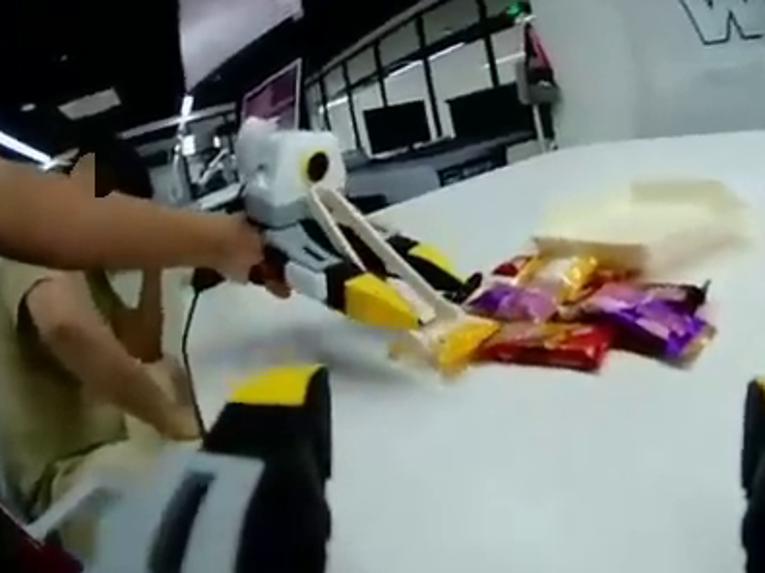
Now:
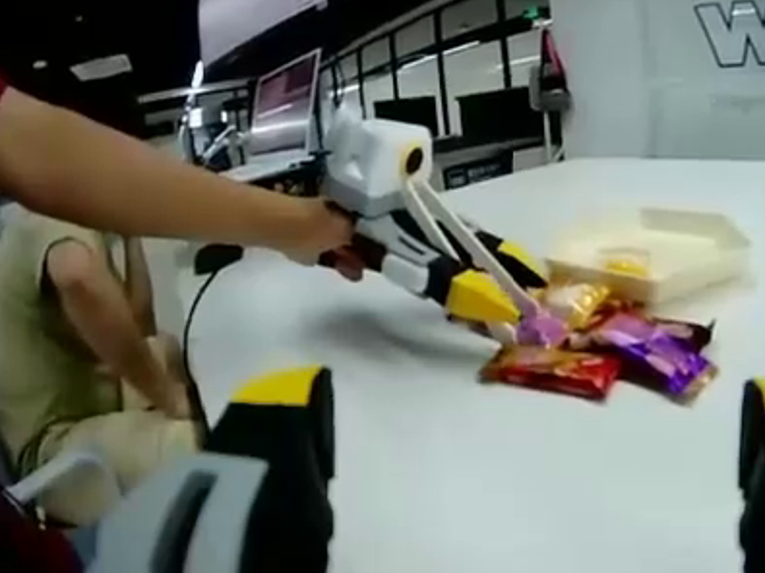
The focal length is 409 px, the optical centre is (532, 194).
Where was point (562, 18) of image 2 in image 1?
[543, 11]
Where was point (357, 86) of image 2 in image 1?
[346, 98]
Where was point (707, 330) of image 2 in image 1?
[702, 290]
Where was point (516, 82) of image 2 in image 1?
[503, 79]
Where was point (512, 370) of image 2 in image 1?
[502, 347]
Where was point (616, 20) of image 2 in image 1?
[597, 7]
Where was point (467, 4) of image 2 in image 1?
[448, 7]
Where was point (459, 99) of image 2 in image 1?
[449, 101]
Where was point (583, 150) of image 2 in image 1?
[575, 138]
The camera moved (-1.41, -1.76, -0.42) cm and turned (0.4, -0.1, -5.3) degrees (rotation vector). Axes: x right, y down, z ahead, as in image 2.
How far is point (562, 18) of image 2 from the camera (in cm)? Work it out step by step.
In image 1: (543, 11)
Lens distortion: too large to triangulate
Estimated depth ≈ 269.3 cm
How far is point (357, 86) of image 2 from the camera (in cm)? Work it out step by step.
In image 1: (346, 98)
Lens distortion: too large to triangulate
Estimated depth ≈ 529.8 cm
